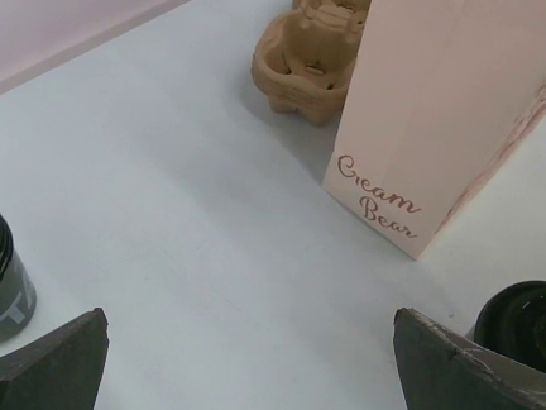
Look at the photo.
- side-to-side offset of the bag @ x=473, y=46 from fingertips
Use a full sentence.
- To be in line with the bag, the fingertips should slide 0.123m right.
- Does the black lid @ x=537, y=324 lie on the left-hand or right-hand side of the gripper? Use a full sentence.
- To line up with the black lid @ x=537, y=324, the gripper must shift right.
- How far ahead of the fingertips is the black lid @ x=537, y=324, measured along the gripper's pointing direction? Use a full sentence.
- Along the tool axis, the black lid @ x=537, y=324 sits beyond the tool tip by 0.078m.
- Would a 0.1m advance of the TCP along its approach vector fall short of the bag? Write 1 for yes and 0 for no.
- 1
